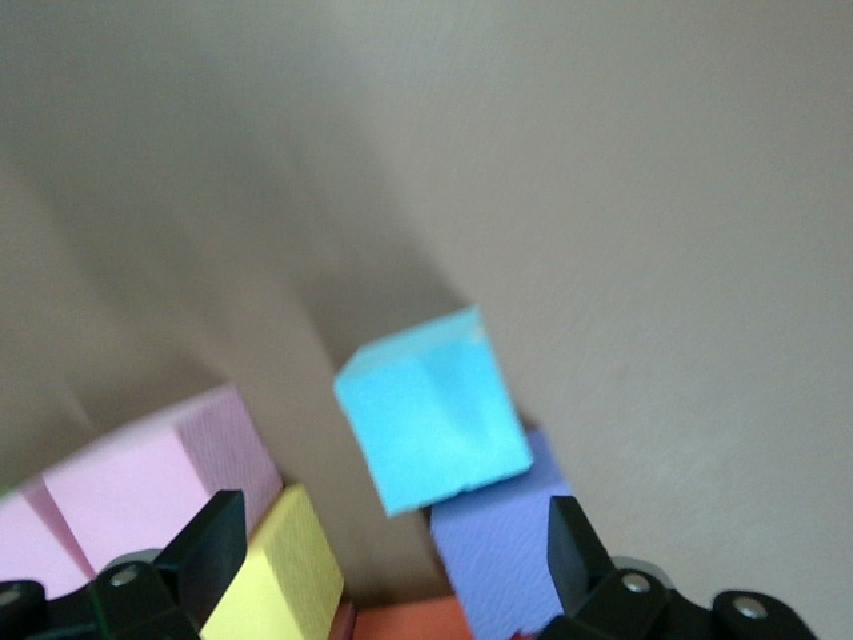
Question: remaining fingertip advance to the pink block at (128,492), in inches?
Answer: 1.7 in

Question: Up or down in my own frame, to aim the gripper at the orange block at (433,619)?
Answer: down

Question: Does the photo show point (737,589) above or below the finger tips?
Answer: below

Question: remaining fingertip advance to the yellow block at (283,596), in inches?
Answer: 1.8 in

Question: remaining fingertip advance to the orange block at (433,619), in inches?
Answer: 3.5 in

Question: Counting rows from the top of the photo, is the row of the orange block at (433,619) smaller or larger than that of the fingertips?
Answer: larger

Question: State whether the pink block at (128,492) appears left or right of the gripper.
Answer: left

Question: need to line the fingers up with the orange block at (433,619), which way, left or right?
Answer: right

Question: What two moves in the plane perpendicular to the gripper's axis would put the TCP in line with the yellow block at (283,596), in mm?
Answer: 51 mm to the left / 55 mm down

